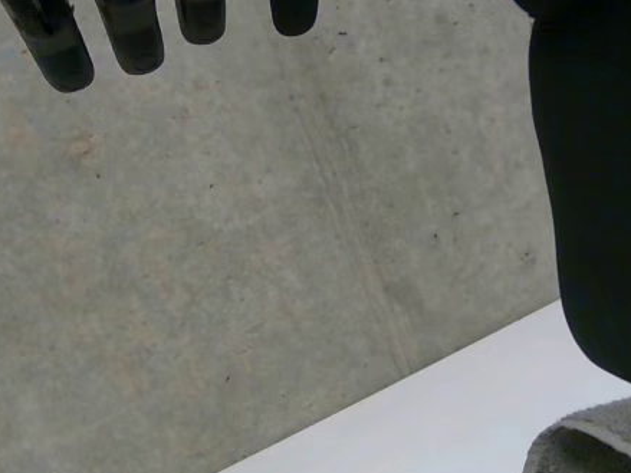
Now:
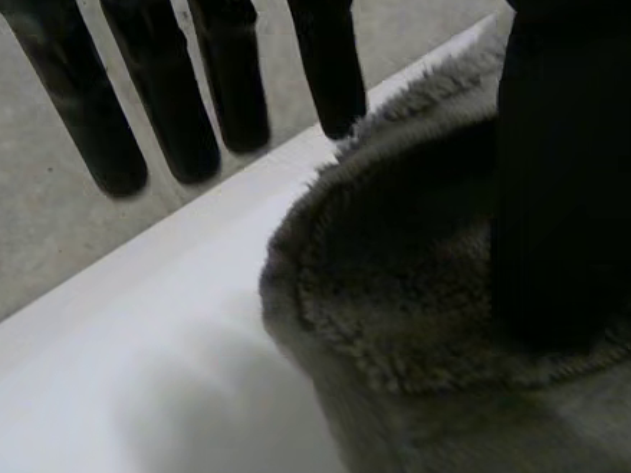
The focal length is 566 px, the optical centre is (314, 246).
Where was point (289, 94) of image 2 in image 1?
[504, 294]
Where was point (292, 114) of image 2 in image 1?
[504, 310]
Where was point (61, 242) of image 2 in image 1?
[326, 390]
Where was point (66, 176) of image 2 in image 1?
[338, 346]
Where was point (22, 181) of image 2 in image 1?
[310, 348]
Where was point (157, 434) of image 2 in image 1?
out of view
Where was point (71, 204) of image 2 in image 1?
[337, 366]
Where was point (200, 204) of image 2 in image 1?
[426, 379]
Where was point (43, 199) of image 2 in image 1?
[321, 360]
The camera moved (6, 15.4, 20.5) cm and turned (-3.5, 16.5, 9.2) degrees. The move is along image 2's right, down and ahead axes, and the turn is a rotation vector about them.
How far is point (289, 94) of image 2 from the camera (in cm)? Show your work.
Same point in image 1: (504, 294)
Lens distortion: small
With the camera's turn undone = (504, 294) rotated by (3.5, -16.5, -9.2) degrees = (337, 241)
Parallax in y = 241 - 94 = 147 px
Pixels from centre = 241 - 246 = -5 px
Depth = (focal length × move down - pixels from centre × move ahead) / parallax = (566 × 15.4 - (-5) × 20.5) / 147 = (8716.4 - (-102.5)) / 147 = 8818.9 / 147 = 60.0 cm
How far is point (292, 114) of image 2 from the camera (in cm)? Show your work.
Same point in image 1: (504, 310)
Lens distortion: small
With the camera's turn undone = (504, 310) rotated by (3.5, -16.5, -9.2) degrees = (339, 256)
Parallax in y = 256 - 114 = 142 px
Pixels from centre = 256 - 246 = 10 px
Depth = (focal length × move down - pixels from centre × move ahead) / parallax = (566 × 15.4 - 10 × 20.5) / 142 = (8716.4 - 205) / 142 = 8511.4 / 142 = 59.9 cm
